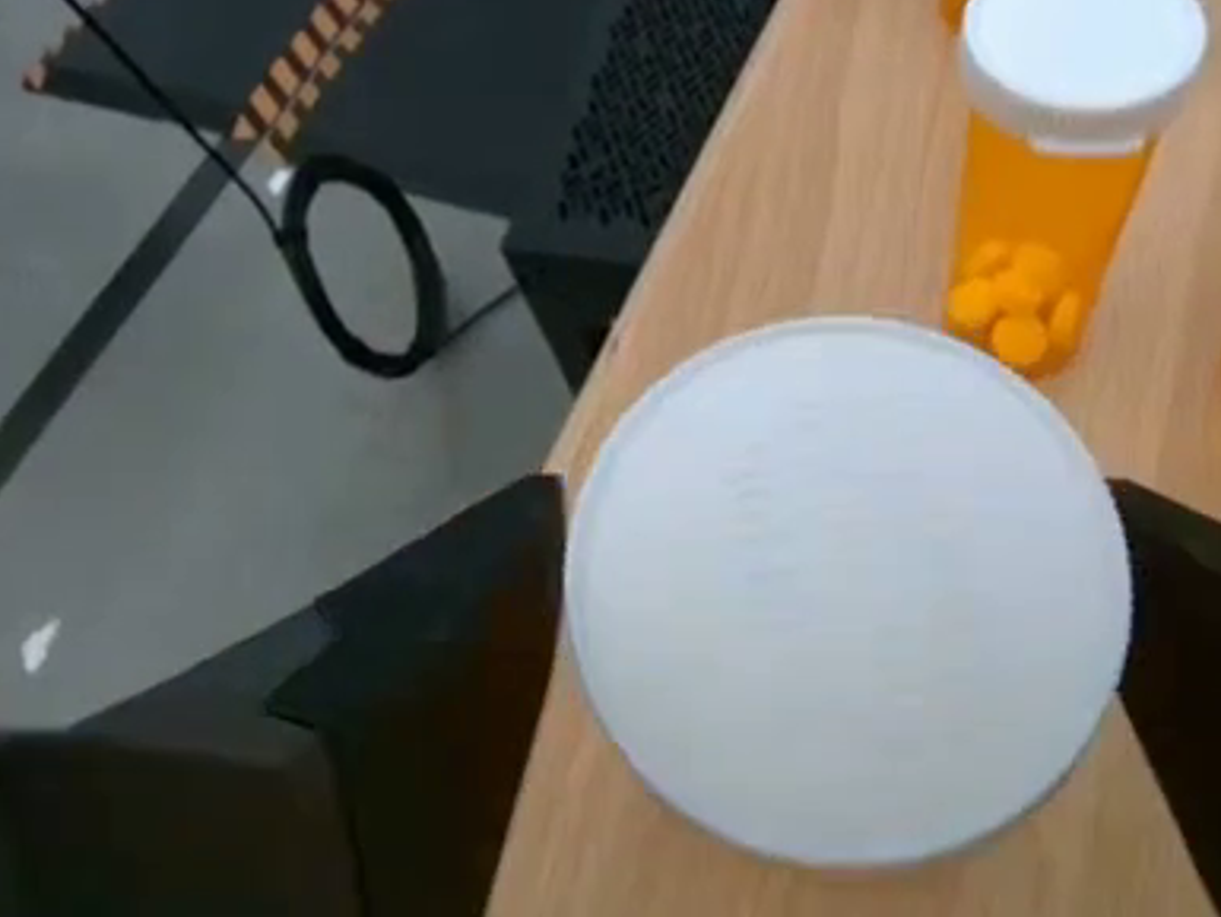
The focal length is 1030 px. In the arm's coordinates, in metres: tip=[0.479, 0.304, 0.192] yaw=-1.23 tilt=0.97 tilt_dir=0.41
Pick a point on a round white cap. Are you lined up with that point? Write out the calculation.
Round white cap: pixel (851, 553)
Going straight down, the gripper lands at: (823, 540)
Offset right in the picture ≈ 0.003 m
Offset up in the picture ≈ -0.014 m
Picture right, in the arm's axes = (cos(yaw), sin(yaw)) = (cos(-1.23), sin(-1.23)) = (0.334, -0.942)
Picture up, in the arm's axes = (-sin(yaw), cos(yaw)) = (0.942, 0.334)
Move = offset right * picture right + offset up * picture up = 0.003 * (0.334, -0.942) + (-0.014) * (0.942, 0.334) = (-0.012, -0.008) m
Goal = tip + move = (0.479, 0.304) + (-0.012, -0.008) = (0.467, 0.296) m
Distance to move = sqrt((-0.012)^2 + (-0.008)^2) = 0.014 m
Lined up (within 0.02 m)? 0.014 < 0.02, so yes
